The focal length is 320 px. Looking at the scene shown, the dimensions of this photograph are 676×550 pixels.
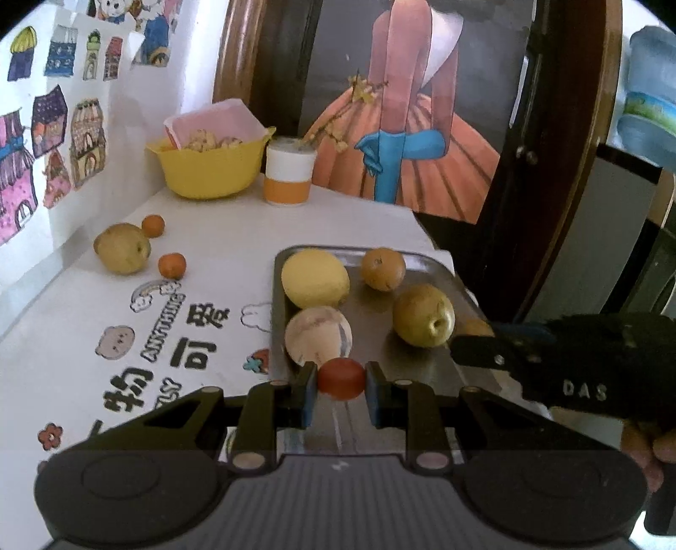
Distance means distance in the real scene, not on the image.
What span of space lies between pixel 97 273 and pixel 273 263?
204 millimetres

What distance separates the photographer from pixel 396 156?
31.35 inches

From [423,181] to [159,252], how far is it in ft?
2.44

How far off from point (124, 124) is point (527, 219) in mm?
1028

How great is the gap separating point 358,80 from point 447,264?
10.90 inches

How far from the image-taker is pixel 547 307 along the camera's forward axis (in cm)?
74.7

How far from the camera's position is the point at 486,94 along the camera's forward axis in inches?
27.14

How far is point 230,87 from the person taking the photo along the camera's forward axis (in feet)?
1.58

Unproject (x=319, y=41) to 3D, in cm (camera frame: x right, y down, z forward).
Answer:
(-5.3, -63.4, 59.9)

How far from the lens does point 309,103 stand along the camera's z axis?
700mm

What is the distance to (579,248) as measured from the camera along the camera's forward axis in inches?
24.87

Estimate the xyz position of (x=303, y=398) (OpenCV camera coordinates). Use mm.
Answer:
(-13, 38, 108)

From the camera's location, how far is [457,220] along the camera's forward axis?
3.029 feet

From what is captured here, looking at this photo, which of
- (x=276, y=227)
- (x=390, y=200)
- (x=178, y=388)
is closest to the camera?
(x=178, y=388)

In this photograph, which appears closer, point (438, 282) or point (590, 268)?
point (438, 282)

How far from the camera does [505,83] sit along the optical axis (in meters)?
0.67

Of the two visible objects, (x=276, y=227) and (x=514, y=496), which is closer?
(x=514, y=496)

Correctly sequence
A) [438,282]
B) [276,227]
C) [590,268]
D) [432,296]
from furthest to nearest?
[590,268], [276,227], [438,282], [432,296]

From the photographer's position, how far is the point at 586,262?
0.61 metres

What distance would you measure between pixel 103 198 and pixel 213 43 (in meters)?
0.38

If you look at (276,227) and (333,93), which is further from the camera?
(333,93)

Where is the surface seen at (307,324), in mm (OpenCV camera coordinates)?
(-22, 21, 211)

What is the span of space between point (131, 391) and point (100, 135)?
1.043 feet
